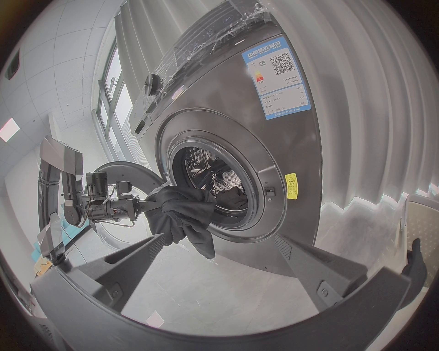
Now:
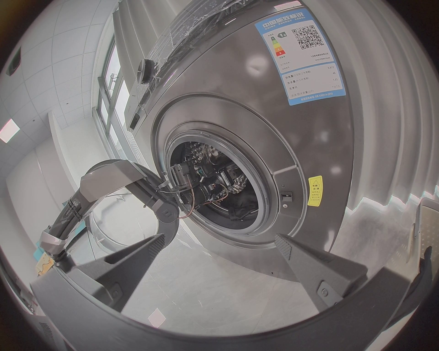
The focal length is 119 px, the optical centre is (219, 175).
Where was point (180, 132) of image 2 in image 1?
[182, 138]
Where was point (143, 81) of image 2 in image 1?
[150, 94]
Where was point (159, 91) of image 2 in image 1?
[164, 104]
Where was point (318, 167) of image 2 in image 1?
[292, 166]
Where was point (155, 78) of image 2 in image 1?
[161, 92]
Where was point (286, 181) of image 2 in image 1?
[269, 179]
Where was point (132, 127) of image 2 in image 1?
[137, 132]
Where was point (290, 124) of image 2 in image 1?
[268, 133]
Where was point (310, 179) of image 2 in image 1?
[286, 176]
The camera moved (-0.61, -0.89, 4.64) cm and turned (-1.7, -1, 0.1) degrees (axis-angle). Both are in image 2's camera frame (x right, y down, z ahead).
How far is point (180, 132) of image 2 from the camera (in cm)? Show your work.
In image 1: (182, 138)
Lens distortion: small
With the camera's turn undone = (182, 138) rotated by (1.7, 1, -0.1) degrees = (184, 134)
Disparity in x = 184 - 180 = 4 px, too small to triangulate
Depth ≈ 24.1 cm
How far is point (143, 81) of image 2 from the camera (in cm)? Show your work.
In image 1: (150, 94)
Lens distortion: too large to triangulate
Depth ≈ 19.0 cm
